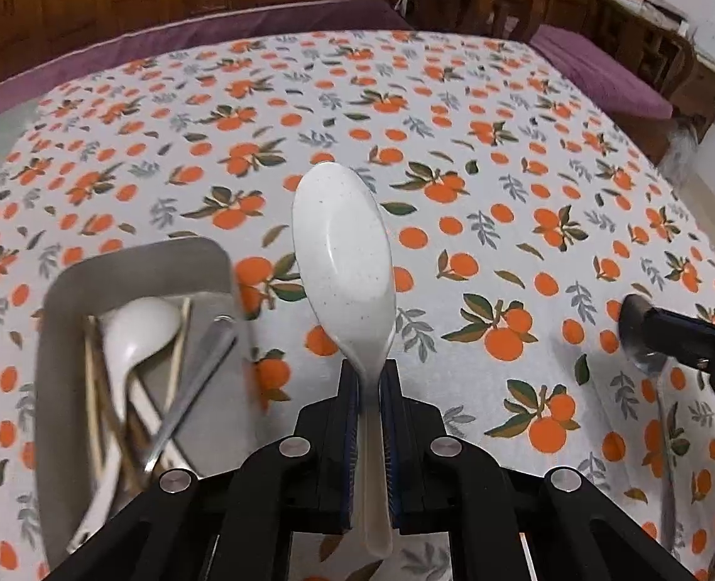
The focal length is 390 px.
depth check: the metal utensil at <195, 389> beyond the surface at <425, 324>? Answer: no
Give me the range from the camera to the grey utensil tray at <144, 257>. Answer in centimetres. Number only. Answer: 20.5
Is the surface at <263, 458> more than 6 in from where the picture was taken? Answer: no
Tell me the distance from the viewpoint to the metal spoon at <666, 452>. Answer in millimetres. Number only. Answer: 196
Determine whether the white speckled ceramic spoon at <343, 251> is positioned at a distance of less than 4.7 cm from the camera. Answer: no
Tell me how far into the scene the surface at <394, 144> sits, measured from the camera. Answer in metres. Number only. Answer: 0.347
